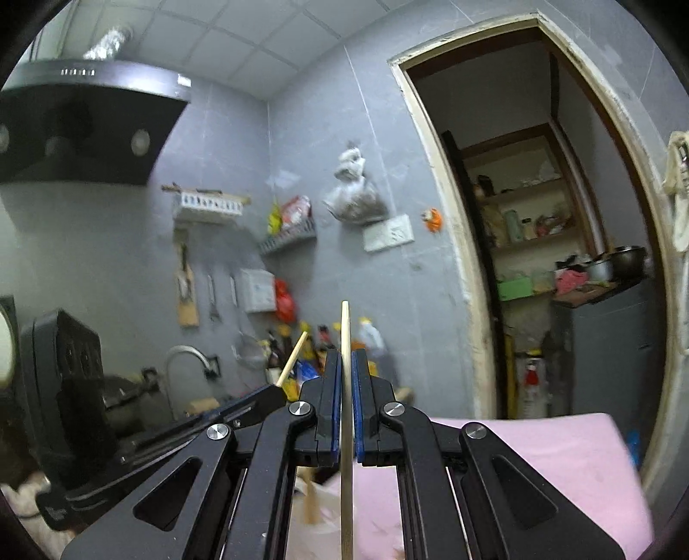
Guess how far pixel (260, 293) is from the lens. Round it. Don't use digits.
Answer:
Ninety-nine centimetres.
What's the straight distance from the pink table @ (538, 457) over to pixel (227, 168)? Round it. Don't use digits.
Answer:
One hundred thirty-eight centimetres.
Length of the straight line joining pixel (382, 123) and pixel (260, 293)? Round it. Don't use digits.
Answer:
Seventy-nine centimetres.
What depth does the camera see pixel (393, 368) at? Round it. Don't use digits.
Answer:
Eighty-one centimetres.
Find the depth of the pink table @ (538, 457). Round it. Don't use digits.
Answer:
Twenty-six centimetres.
Determine the distance from pixel (225, 381) to pixel (229, 331). Round it. Don't use digits.
Answer:
Nineteen centimetres.
